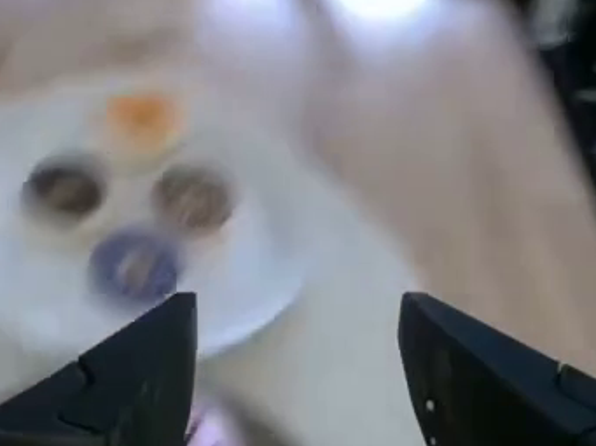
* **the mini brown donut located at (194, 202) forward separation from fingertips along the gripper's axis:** 201 mm.
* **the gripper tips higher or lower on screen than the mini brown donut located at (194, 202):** Lower.
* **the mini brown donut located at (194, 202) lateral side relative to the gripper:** Left.
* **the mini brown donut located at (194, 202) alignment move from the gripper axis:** Left: 42 mm, down: 40 mm.
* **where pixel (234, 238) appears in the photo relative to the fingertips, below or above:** Above.
